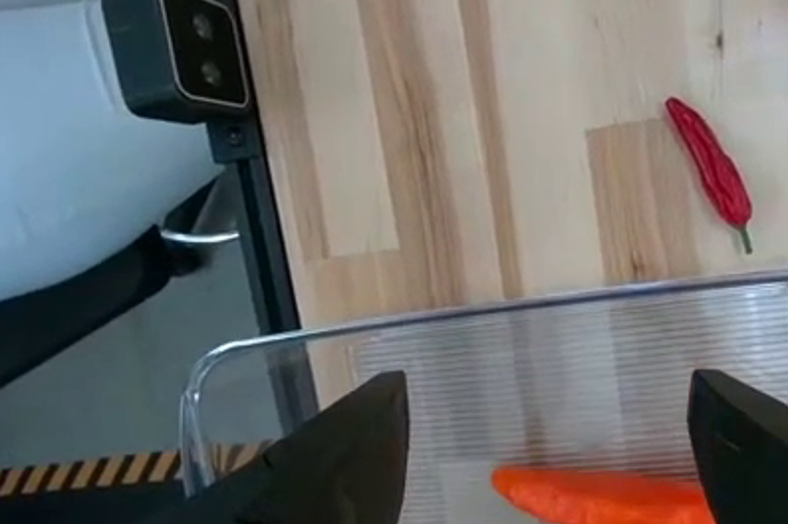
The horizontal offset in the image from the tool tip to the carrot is 45 millimeters right.
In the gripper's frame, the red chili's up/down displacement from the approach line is 12 millimeters up.
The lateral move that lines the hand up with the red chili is 77 millimeters right.
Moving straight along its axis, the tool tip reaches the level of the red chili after 155 millimeters.
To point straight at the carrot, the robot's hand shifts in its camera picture down.
